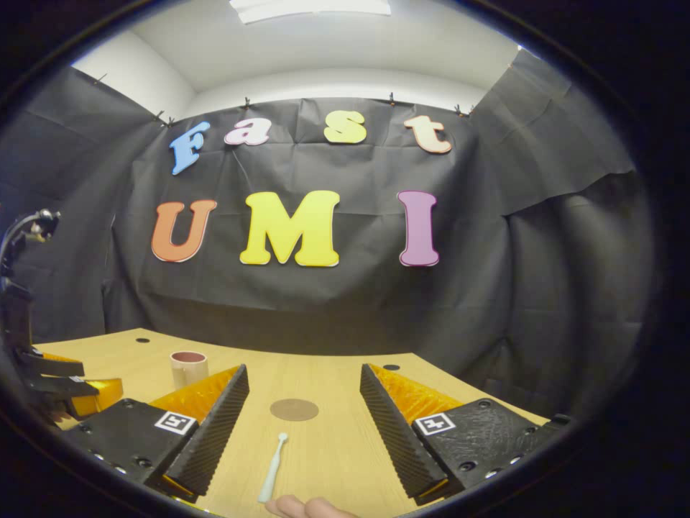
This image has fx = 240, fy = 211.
| line length the coaster near [294, 409] to the cup near [190, 368] | 23 centimetres. |
| the cup near [190, 368] depth from viewpoint | 32 centimetres. |
| real distance point [374, 346] to point [407, 429] | 78 centimetres. |
| point [407, 293] ↔ point [492, 229] distance | 46 centimetres. |
| point [374, 346] observed depth | 78 centimetres. |
| the coaster near [294, 409] depth (from camera) | 36 centimetres. |
